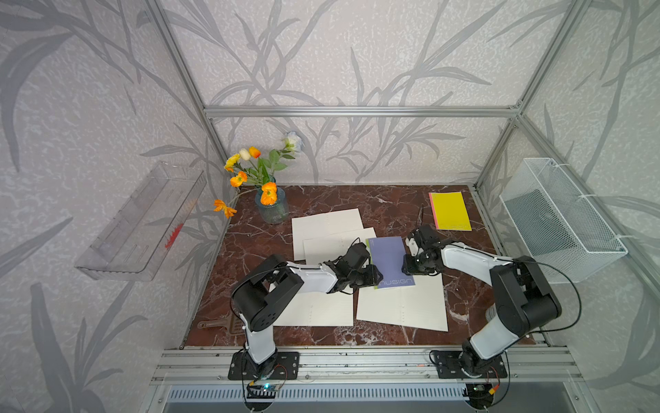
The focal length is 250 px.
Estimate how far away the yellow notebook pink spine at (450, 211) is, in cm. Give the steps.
Real size ~ 16.3 cm
Edge pixels: (432, 212), (468, 210)
Apparent size = sqrt((468 - 432)**2 + (212 - 210)**2) = 36 px
Distance = focal length * real size / apparent size = 250 * 16.3 / 36 = 113.2 cm
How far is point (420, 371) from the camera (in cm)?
74.5
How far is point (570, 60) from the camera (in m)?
0.768
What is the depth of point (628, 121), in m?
0.616
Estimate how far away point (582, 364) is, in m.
0.741
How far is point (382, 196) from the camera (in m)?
1.198
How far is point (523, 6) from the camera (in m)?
0.736
